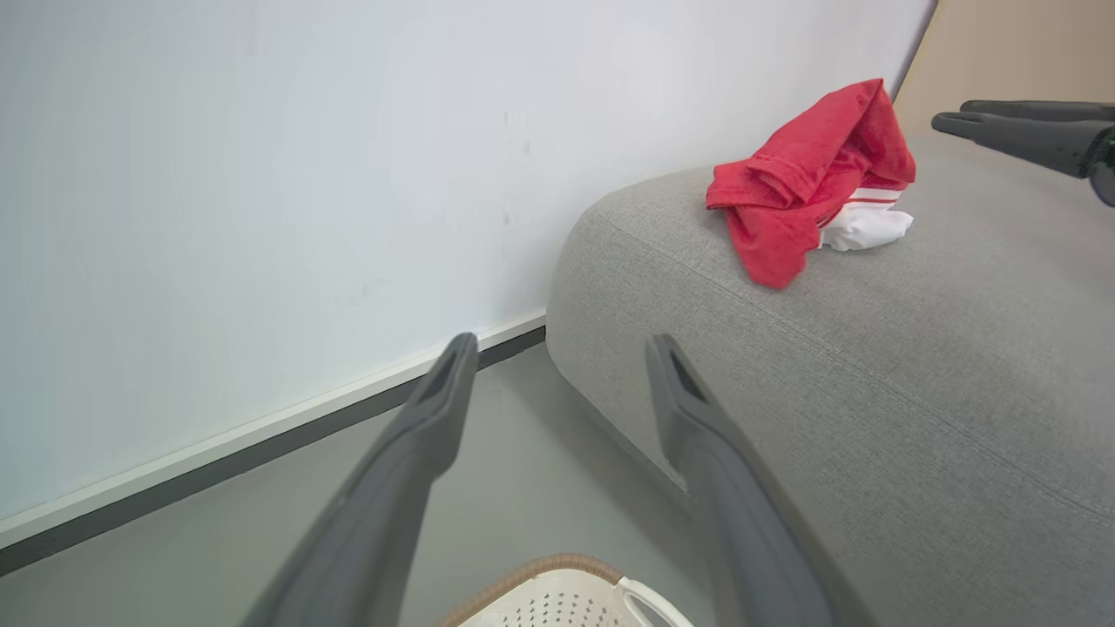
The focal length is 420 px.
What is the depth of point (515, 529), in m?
0.499
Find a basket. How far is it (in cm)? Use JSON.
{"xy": [567, 590], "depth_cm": 35.6}
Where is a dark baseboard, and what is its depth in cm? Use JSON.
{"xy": [203, 477], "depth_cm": 47.2}
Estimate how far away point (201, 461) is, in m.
0.456
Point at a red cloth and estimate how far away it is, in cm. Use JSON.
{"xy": [838, 151], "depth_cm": 35.2}
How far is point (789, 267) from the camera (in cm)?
33.9
